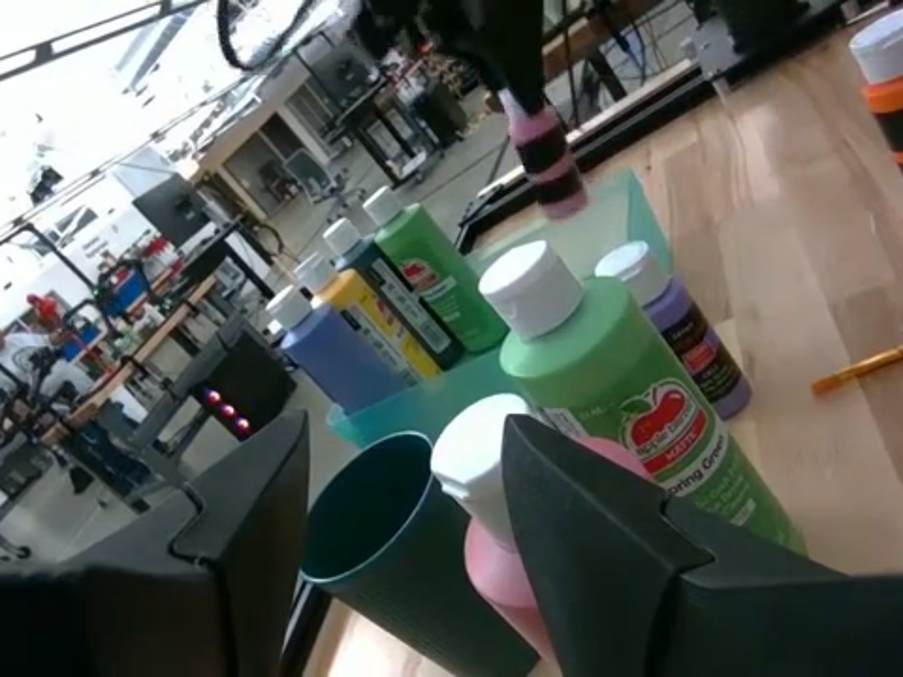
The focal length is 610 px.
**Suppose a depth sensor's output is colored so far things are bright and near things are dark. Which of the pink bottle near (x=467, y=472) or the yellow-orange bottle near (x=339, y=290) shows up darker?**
The pink bottle

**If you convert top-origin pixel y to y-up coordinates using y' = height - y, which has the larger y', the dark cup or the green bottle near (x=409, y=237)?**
The green bottle

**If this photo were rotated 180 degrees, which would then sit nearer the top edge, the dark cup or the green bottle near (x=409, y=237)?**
The dark cup

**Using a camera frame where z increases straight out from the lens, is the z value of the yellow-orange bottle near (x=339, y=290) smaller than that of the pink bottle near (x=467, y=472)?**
No

